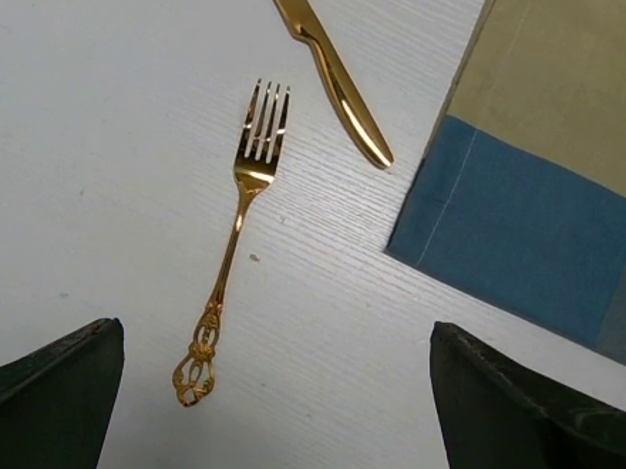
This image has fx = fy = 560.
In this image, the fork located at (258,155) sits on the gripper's left.
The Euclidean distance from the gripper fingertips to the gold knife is 0.27 m.
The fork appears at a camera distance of 0.35 m.
